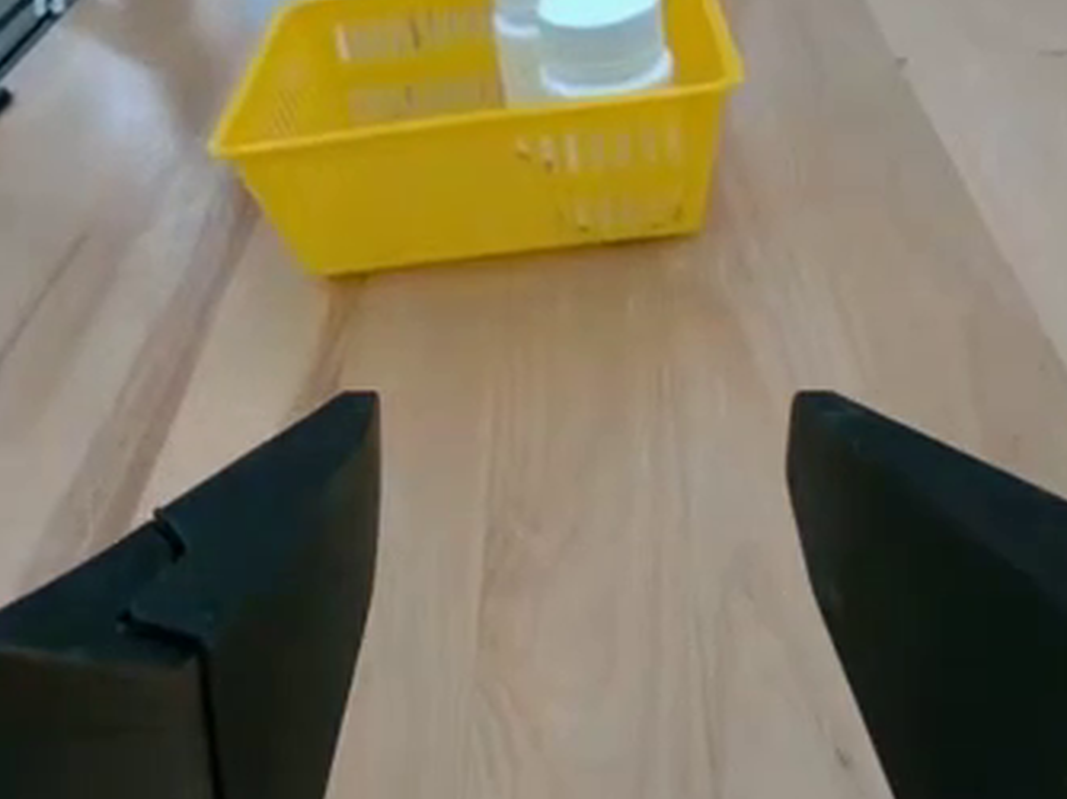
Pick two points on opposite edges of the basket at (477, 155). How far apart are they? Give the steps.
Real size ≈ 15.1 cm
Edges: (212, 153), (740, 77)
Size in pixels = √((740 − 212)² + (153 − 77)²) = 533 px
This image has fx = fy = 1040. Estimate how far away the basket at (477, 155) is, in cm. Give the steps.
Distance from the camera = focal length × real size ÷ size in pixels = 1040 × 15.1 ÷ 533 = 29.5 cm
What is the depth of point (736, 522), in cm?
23.5
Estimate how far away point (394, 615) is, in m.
0.23
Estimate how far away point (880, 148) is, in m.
0.34
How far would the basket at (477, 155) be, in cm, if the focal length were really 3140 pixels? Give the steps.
Distance from the camera = focal length × real size ÷ size in pixels = 3140 × 15.1 ÷ 533 = 89.0 cm
